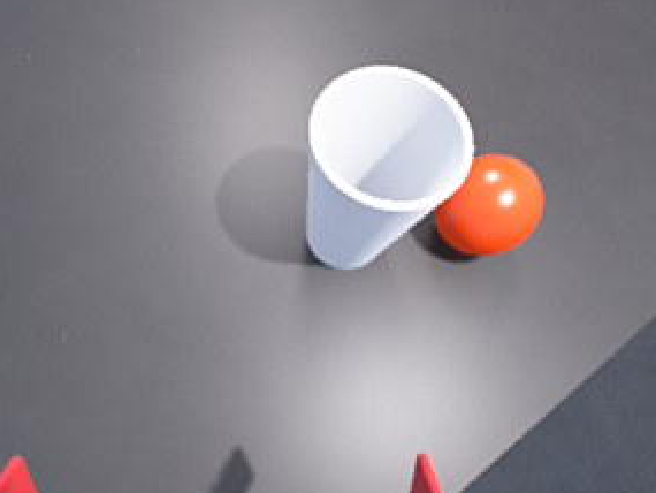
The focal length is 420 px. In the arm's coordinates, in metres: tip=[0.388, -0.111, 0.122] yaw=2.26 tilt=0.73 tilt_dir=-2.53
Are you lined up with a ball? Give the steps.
Ball: at (491, 206)
Spot straight below the gripper: (237, 449)
Error right in the picture ≈ 0.131 m
Error up in the picture ≈ 0.123 m
Picture right, in the arm's axes = (cos(yaw), sin(yaw)) = (cos(2.26), sin(2.26)) = (-0.636, 0.772)
Picture up, in the arm's axes = (-sin(yaw), cos(yaw)) = (-0.772, -0.636)
Move = error right × picture right + error up × picture up = 0.131 × (-0.636, 0.772) + 0.123 × (-0.772, -0.636) = (-0.178, 0.023) m
Goal = tip + move = (0.388, -0.111) + (-0.178, 0.023) = (0.210, -0.088) m
Length of the move = √((-0.178)² + 0.023²) = 0.179 m
Lined up (within 0.02 m)? 0.179 ≥ 0.02, so no
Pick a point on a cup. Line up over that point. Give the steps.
Cup: at (380, 157)
Spot straight below the gripper: (237, 449)
Error right in the picture ≈ 0.075 m
Error up in the picture ≈ 0.152 m
Picture right, in the arm's axes = (cos(yaw), sin(yaw)) = (cos(2.26), sin(2.26)) = (-0.636, 0.772)
Picture up, in the arm's axes = (-sin(yaw), cos(yaw)) = (-0.772, -0.636)
Move = error right × picture right + error up × picture up = 0.075 × (-0.636, 0.772) + 0.152 × (-0.772, -0.636) = (-0.165, -0.039) m
Goal = tip + move = (0.388, -0.111) + (-0.165, -0.039) = (0.223, -0.150) m
Length of the move = √((-0.165)² + (-0.039)²) = 0.170 m
Lined up to begin with (within 0.02 m)? 0.170 ≥ 0.02, so no
